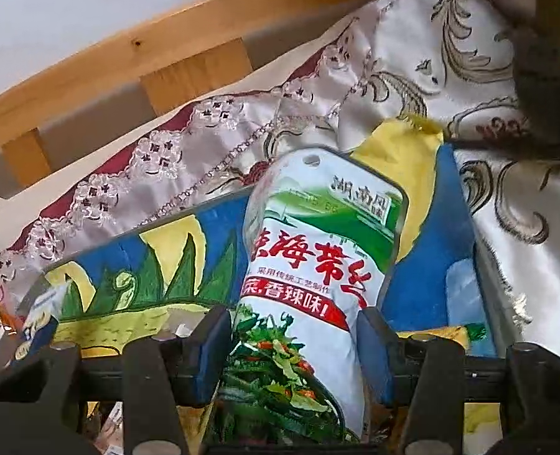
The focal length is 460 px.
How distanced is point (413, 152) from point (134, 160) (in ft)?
0.854

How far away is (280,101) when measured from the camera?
407 millimetres

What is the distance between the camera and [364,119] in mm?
323

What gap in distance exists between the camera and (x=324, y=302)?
0.140 meters

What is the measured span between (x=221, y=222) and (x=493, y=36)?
23.2 centimetres

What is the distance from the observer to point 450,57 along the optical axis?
0.292 meters

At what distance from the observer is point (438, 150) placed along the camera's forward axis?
9.65 inches

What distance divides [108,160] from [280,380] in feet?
1.158

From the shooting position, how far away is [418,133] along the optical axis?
26.7cm

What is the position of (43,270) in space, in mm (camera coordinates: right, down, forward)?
(-220, 42, 392)

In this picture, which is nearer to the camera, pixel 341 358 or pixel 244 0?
pixel 341 358

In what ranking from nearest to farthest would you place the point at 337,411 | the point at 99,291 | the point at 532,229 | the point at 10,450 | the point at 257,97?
the point at 10,450 → the point at 337,411 → the point at 532,229 → the point at 99,291 → the point at 257,97

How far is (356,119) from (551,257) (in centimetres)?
18.0

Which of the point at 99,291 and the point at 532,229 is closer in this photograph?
the point at 532,229

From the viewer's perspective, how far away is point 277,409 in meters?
0.118

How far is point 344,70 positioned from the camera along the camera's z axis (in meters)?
0.402

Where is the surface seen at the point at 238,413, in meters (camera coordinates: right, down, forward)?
(-0.011, 0.050, 0.119)

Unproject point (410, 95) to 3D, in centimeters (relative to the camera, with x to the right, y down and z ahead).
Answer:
(9.1, -9.1, 30.5)

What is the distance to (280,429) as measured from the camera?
0.116 m

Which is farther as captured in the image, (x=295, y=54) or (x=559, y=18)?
(x=295, y=54)

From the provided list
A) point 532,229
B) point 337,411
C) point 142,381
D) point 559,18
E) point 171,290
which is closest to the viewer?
point 142,381

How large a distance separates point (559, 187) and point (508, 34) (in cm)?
13.4
